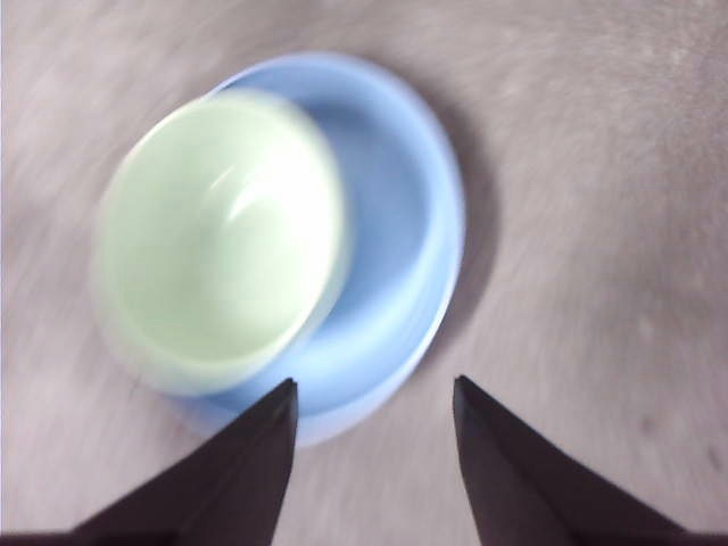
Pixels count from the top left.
How far forward until the jaws are level with the green bowl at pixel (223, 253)? A rough figure will do. Use a full sentence. Looking down the gripper's axis, the fingertips are behind the green bowl by 18 centimeters.
State the gripper-frame displacement from the fingertips to the blue plate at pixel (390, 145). A rough figure will do. Use a full sentence. To bring the fingertips to the blue plate, the gripper must move 1 centimeter right, 4 centimeters up and 16 centimeters forward.
For the green bowl, what's the left/right correction for the gripper? A rough figure will do. Use a full sentence. Measured left/right from the fingertips, the green bowl sits 9 centimeters left.
